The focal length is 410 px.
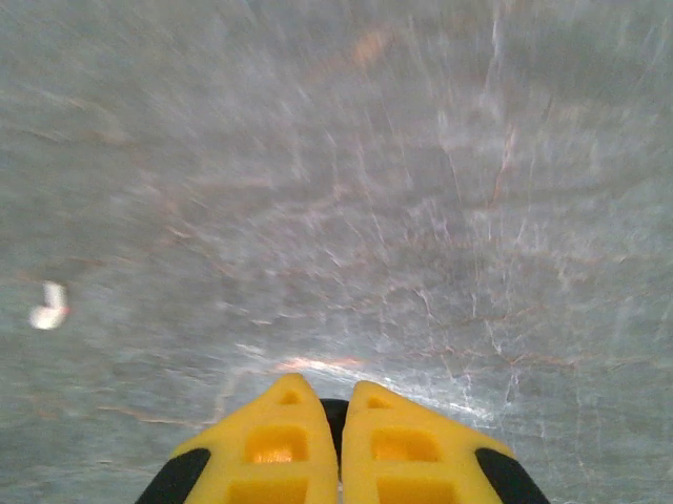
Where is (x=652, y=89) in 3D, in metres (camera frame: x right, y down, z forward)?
(0.139, -0.071, 0.182)

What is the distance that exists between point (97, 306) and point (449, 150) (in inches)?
9.46

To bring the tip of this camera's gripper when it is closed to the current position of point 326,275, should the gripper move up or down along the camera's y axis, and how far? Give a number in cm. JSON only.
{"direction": "up", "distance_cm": 2.0}

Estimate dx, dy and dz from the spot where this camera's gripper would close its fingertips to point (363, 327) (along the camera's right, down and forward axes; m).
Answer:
(0.012, 0.009, 0.136)

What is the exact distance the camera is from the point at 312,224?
0.227 m

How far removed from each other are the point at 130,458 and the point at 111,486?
31mm

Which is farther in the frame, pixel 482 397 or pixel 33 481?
pixel 33 481

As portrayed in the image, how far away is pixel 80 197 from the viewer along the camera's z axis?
0.259m

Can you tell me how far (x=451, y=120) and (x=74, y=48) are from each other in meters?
0.226

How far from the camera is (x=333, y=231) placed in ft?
0.738

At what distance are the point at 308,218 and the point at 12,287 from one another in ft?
0.729

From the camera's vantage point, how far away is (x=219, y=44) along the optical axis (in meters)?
0.224

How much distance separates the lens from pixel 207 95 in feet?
0.753

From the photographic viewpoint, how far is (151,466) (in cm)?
27.9

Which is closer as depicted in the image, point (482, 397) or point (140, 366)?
point (482, 397)

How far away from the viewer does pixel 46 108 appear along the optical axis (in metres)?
0.255

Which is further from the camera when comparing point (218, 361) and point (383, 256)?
point (218, 361)

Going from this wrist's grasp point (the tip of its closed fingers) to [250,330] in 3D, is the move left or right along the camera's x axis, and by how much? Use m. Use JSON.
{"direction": "left", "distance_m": 0.054}

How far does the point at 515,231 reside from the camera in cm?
20.4

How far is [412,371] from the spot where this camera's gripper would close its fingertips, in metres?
0.143

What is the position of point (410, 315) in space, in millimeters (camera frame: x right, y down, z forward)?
(38, 36, 222)

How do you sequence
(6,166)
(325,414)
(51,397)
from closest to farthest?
(325,414) → (6,166) → (51,397)

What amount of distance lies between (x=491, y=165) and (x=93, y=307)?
0.854ft

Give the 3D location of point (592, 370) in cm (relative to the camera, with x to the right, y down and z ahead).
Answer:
(12.7, 6.1, 20.6)

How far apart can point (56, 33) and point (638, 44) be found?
313 millimetres

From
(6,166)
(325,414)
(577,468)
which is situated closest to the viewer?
(325,414)

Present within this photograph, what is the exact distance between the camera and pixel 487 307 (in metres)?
0.213
